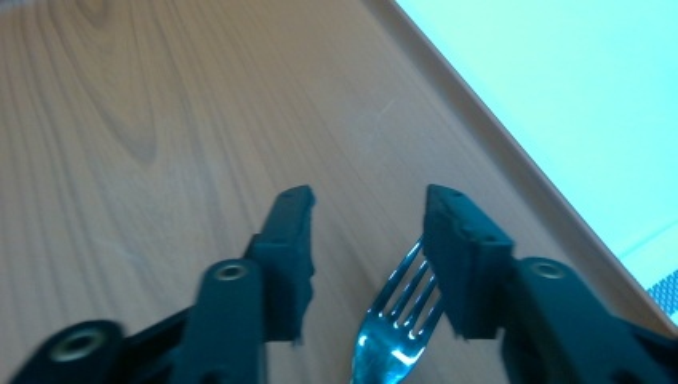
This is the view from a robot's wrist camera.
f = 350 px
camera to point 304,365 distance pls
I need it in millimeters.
Approximately 129 millimeters.
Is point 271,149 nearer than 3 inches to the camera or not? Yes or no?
no
